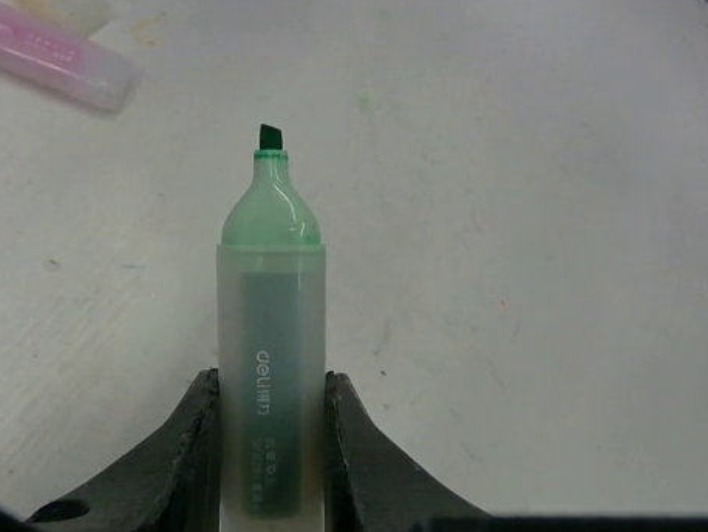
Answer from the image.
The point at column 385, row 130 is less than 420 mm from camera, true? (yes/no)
yes

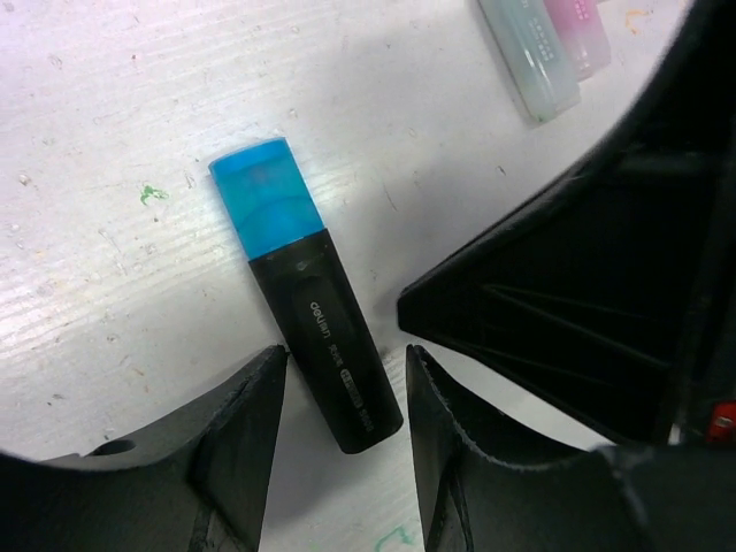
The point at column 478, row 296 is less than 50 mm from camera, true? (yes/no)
no

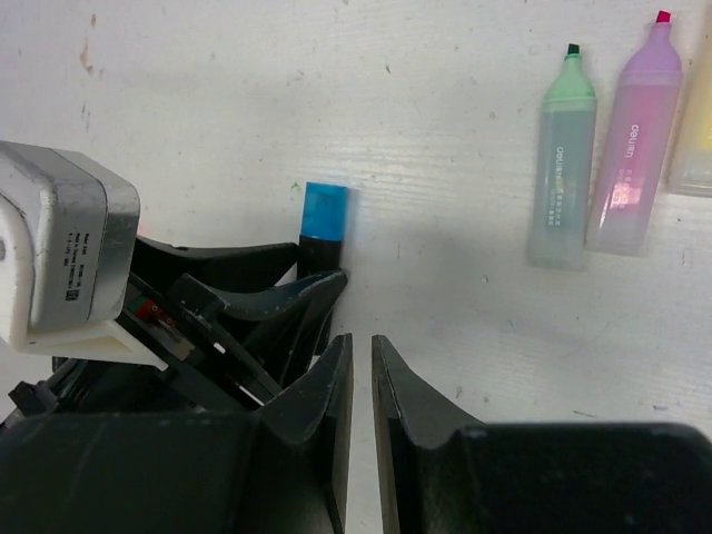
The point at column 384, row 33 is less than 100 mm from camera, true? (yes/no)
no

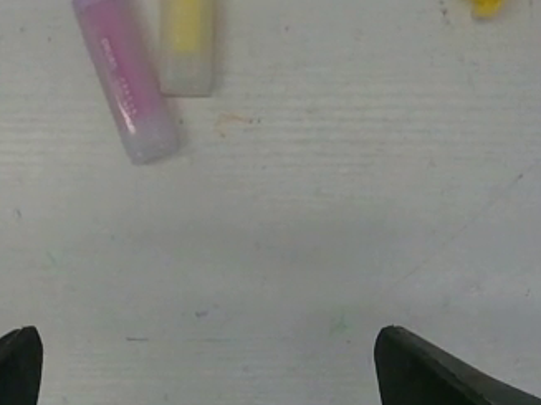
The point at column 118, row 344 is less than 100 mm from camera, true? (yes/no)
no

